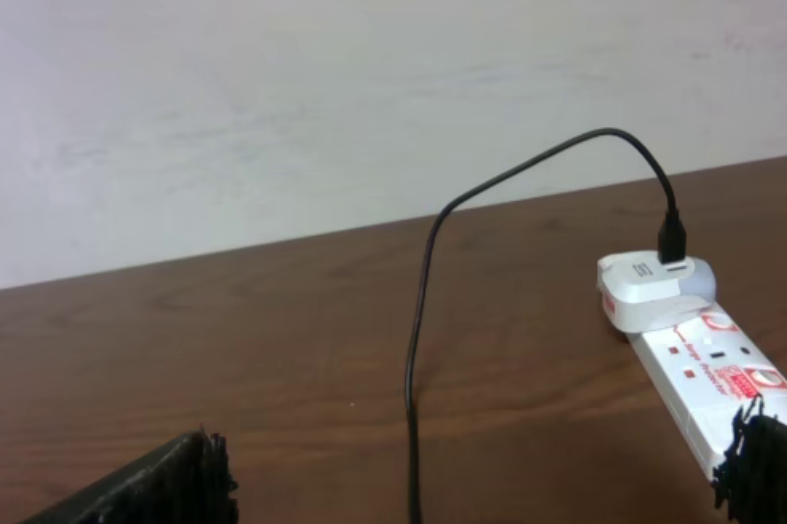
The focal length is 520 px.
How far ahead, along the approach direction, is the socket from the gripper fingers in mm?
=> 184
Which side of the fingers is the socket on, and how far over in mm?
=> 142 to the right
